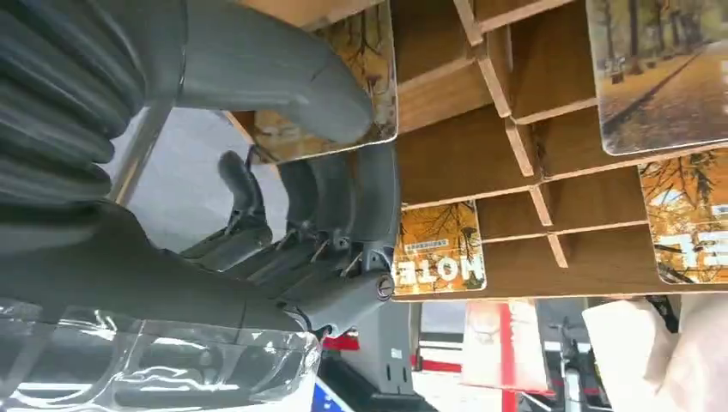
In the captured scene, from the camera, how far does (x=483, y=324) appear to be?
1.274 ft

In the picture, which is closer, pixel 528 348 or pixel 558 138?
pixel 558 138

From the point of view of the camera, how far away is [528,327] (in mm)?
380

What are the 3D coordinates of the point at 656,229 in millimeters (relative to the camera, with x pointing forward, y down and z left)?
(121, 7, -96)

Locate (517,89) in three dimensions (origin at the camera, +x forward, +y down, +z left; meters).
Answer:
(0.118, -0.038, -0.049)

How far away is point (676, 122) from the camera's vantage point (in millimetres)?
90

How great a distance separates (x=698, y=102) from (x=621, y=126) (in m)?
0.016

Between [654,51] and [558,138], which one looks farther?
[558,138]

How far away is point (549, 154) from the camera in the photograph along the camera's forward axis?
0.426 feet

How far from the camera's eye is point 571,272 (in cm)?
15.7

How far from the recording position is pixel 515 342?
0.371m

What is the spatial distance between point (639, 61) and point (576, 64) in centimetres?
2.0

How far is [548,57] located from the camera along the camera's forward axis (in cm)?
11.8

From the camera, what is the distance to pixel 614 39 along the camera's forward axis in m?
0.096

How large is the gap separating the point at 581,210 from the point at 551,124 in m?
0.035

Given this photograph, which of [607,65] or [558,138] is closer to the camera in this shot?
[607,65]

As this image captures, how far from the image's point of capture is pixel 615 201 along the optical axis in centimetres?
13.5

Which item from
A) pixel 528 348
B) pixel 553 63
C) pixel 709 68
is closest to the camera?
pixel 709 68

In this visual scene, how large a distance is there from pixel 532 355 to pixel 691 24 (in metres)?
0.351

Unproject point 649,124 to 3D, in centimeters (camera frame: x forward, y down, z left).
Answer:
(9.2, -2.1, -7.1)

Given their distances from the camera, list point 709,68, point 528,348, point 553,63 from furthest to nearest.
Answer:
point 528,348 → point 553,63 → point 709,68

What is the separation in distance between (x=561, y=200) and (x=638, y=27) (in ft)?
0.220
